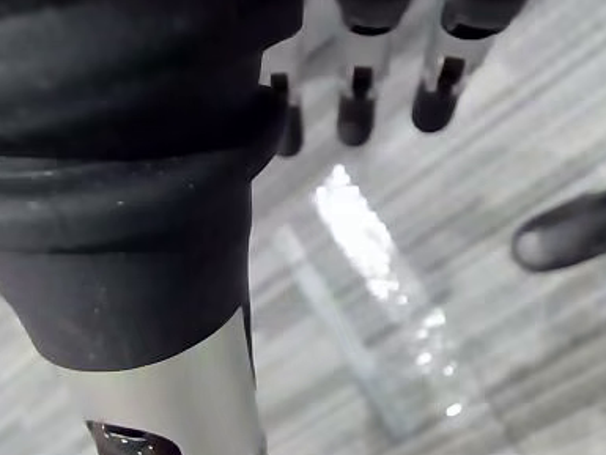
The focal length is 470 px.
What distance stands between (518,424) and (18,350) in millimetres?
813

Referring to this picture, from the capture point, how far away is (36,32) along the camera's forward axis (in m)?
0.039

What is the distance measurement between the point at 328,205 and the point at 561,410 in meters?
0.370

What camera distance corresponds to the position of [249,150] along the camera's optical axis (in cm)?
5.5

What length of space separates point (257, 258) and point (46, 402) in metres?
0.470

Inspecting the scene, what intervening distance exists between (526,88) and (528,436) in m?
0.413

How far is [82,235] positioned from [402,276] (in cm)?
59.4

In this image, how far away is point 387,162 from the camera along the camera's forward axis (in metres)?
0.623

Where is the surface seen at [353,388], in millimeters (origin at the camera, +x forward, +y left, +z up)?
(648, -68, -212)

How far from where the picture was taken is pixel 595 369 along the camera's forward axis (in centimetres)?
54.0

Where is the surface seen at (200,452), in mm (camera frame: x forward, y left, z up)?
(67, 14, -30)

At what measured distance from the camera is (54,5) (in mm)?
38

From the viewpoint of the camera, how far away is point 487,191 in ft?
1.895

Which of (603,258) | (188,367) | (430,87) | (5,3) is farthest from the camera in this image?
(603,258)

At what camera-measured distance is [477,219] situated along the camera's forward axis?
58.3cm

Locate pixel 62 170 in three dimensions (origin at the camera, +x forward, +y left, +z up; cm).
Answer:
(4.8, 2.4, 0.6)

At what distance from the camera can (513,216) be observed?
567 mm

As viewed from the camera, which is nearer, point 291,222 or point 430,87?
point 430,87

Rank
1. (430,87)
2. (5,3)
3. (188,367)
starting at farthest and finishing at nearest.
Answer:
(430,87)
(188,367)
(5,3)

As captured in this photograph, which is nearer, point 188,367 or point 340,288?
point 188,367

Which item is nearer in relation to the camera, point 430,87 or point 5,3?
point 5,3

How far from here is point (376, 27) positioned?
11.7 centimetres

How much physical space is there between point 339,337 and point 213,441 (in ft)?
1.971
